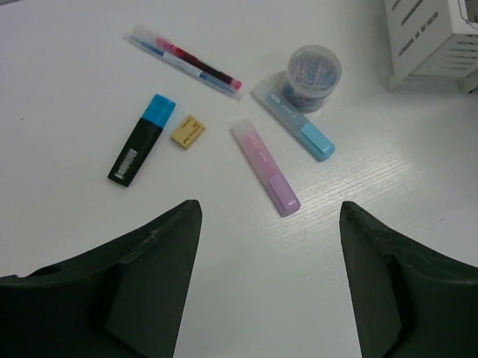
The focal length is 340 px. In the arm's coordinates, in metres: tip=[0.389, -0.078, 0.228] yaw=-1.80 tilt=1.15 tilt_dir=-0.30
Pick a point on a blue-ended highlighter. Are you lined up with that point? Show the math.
Blue-ended highlighter: at (294, 121)
Going straight down, the gripper lands at: (249, 238)
Gap right in the picture ≈ 0.049 m
Gap up in the picture ≈ 0.130 m
Picture right, in the arm's axes = (cos(yaw), sin(yaw)) = (cos(-1.80), sin(-1.80)) = (-0.227, -0.974)
Picture up, in the arm's axes = (-sin(yaw), cos(yaw)) = (0.974, -0.227)
Move = gap right · picture right + gap up · picture up = 0.049 · (-0.227, -0.974) + 0.130 · (0.974, -0.227) = (0.115, -0.077) m
Goal = tip + move = (0.389, -0.078) + (0.115, -0.077) = (0.504, -0.155) m
Length of the move = √(0.115² + (-0.077)²) = 0.138 m
Lined up (within 0.02 m)? 0.138 ≥ 0.02, so no
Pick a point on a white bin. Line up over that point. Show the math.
White bin: at (455, 6)
Going straight down, the gripper lands at: (249, 238)
Gap right in the picture ≈ 0.181 m
Gap up in the picture ≈ 0.201 m
Picture right, in the arm's axes = (cos(yaw), sin(yaw)) = (cos(-1.80), sin(-1.80)) = (-0.227, -0.974)
Picture up, in the arm's axes = (-sin(yaw), cos(yaw)) = (0.974, -0.227)
Move = gap right · picture right + gap up · picture up = 0.181 · (-0.227, -0.974) + 0.201 · (0.974, -0.227) = (0.155, -0.222) m
Goal = tip + move = (0.389, -0.078) + (0.155, -0.222) = (0.544, -0.300) m
Length of the move = √(0.155² + (-0.222)²) = 0.271 m
Lined up before the move (within 0.02 m)? 0.271 ≥ 0.02, so no
